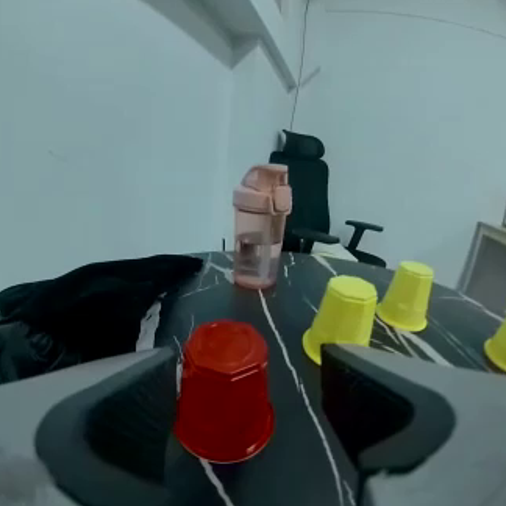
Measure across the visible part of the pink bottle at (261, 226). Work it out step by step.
True span ≈ 6.8 cm
Endpoints: (236, 226), (283, 226)
Apparent span = 283 - 236 = 47 px
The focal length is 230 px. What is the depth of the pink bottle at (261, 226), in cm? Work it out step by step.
Depth = focal length * true span / apparent span = 230 * 6.8 / 47 = 33.3 cm
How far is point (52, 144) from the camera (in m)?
0.34
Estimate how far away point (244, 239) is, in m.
0.33
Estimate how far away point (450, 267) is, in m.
1.35
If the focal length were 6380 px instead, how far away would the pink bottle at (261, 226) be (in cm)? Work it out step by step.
Depth = focal length * true span / apparent span = 6380 * 6.8 / 47 = 923.1 cm
